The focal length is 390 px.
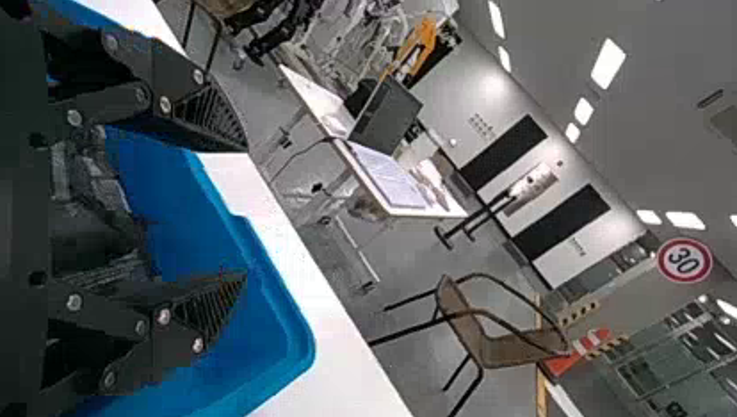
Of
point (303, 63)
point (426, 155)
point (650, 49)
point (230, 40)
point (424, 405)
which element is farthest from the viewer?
point (303, 63)

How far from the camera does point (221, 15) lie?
200.6cm

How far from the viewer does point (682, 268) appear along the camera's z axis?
149.50 inches

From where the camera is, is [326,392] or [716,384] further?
[716,384]

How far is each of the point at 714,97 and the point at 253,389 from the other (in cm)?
432.2

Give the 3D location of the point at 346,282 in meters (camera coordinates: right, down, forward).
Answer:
(-0.122, 0.409, 2.141)

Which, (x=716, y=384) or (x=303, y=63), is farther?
(x=716, y=384)

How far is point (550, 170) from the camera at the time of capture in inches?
338.35

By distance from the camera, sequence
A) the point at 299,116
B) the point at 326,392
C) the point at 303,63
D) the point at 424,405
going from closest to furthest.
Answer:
the point at 326,392
the point at 299,116
the point at 424,405
the point at 303,63

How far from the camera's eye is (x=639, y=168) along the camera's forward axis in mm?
6044

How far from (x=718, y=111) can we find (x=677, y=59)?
1.845 feet

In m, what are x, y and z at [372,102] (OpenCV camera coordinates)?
(0.013, -0.308, 1.125)

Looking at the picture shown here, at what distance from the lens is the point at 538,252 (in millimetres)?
9114

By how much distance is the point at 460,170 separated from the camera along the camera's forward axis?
9.075m

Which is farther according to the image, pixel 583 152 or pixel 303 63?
pixel 583 152

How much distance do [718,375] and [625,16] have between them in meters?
8.315

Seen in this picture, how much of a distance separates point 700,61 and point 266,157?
366.7cm

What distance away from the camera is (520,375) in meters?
3.447

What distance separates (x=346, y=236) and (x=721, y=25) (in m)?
2.997

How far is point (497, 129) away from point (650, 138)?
3885 mm

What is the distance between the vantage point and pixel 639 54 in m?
3.742

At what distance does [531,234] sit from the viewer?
9074 millimetres

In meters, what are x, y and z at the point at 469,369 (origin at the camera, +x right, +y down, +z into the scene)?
(0.683, 1.095, 2.603)
